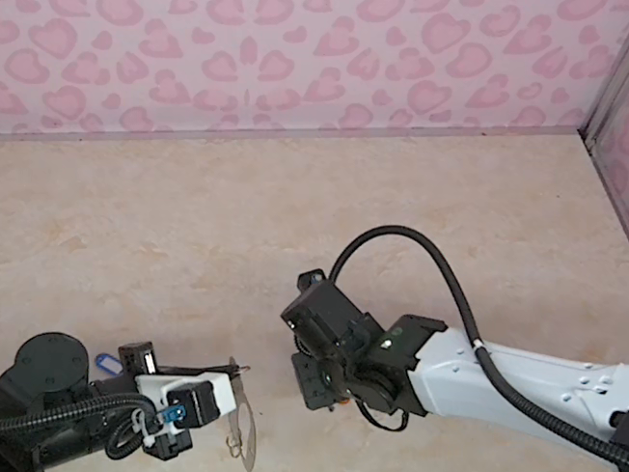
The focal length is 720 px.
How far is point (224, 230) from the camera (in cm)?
110.5
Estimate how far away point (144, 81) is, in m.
1.171
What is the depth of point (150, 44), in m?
1.123
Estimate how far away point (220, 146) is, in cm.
121.5
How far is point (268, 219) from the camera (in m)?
1.121
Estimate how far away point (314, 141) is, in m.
1.223
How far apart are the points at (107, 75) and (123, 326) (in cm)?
41.4
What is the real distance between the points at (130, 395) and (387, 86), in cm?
75.9
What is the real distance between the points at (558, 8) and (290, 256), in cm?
54.5
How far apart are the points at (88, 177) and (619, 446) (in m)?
0.875
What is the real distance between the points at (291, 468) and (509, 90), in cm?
72.0
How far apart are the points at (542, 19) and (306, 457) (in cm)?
73.2
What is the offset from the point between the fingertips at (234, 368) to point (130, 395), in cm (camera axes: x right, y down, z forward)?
-9.3, 0.7, -7.1
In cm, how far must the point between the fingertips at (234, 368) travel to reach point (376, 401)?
13.6
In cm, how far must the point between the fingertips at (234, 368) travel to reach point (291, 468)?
25.7
